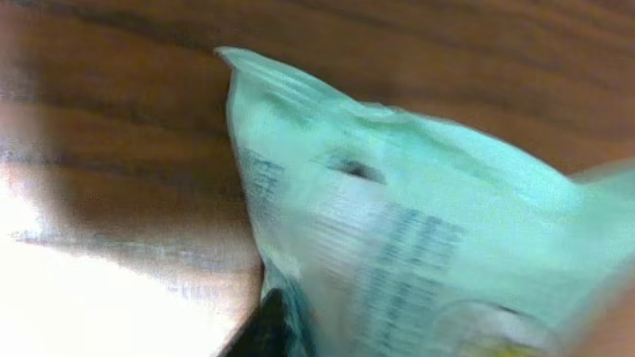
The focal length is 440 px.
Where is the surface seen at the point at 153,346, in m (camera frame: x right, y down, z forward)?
(-0.040, 0.042, 0.112)

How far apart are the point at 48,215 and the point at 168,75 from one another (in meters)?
0.04

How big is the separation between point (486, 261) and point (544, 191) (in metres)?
0.04

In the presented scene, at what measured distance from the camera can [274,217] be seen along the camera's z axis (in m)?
0.10

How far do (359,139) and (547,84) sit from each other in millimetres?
73

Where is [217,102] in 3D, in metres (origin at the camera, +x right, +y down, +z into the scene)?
(-0.022, -0.017, 0.100)

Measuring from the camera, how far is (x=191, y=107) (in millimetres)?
98

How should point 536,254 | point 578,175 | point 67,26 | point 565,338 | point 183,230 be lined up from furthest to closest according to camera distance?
point 565,338, point 578,175, point 536,254, point 183,230, point 67,26

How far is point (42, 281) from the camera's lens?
0.323 ft

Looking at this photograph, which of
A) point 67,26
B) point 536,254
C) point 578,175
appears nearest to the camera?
point 67,26

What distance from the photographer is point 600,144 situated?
154 mm

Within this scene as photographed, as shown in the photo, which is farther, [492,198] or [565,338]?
[565,338]

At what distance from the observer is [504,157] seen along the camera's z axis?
0.438 ft

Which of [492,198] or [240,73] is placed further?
[492,198]

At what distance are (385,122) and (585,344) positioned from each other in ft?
0.50

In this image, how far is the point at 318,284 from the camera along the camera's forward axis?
0.10 m

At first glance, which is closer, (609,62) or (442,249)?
(442,249)

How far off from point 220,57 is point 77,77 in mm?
28

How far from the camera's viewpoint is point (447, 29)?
0.12 meters

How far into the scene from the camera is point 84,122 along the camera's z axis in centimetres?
9.2

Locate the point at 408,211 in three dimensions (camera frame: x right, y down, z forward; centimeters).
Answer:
(2.3, 0.8, 10.9)

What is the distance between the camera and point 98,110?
9.2cm

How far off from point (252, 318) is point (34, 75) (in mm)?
62
